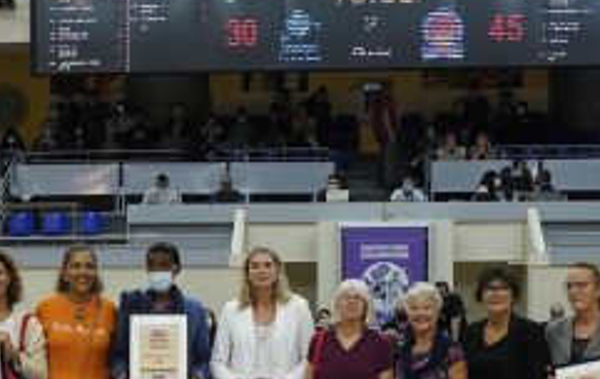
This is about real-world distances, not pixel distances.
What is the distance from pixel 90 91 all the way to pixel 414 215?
29.6 ft

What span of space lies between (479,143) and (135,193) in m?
4.76

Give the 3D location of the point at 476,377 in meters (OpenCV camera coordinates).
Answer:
(0.81, 0.86, 7.18)

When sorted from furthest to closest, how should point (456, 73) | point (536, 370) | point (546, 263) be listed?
1. point (456, 73)
2. point (546, 263)
3. point (536, 370)

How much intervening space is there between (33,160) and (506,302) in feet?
53.0

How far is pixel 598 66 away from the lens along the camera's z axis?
811 inches

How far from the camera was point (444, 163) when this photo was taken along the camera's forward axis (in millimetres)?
21252

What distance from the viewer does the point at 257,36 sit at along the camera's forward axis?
20825mm

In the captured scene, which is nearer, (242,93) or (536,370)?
(536,370)

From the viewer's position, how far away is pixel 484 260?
20.0 meters

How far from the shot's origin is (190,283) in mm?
18873

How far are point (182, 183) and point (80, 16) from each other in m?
2.64

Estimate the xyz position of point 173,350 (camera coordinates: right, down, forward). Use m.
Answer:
(-0.60, 0.75, 7.36)

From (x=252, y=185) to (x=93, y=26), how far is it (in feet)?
9.91

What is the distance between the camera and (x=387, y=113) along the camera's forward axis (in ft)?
74.4

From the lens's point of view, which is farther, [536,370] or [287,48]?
[287,48]

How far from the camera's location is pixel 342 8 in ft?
68.0

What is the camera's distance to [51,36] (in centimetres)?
2102

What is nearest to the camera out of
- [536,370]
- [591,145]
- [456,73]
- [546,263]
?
[536,370]

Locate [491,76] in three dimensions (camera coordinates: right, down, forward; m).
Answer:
(3.25, -1.91, 26.87)

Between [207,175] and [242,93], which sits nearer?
[207,175]

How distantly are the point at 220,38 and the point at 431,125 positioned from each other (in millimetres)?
4274

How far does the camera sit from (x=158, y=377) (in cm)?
736
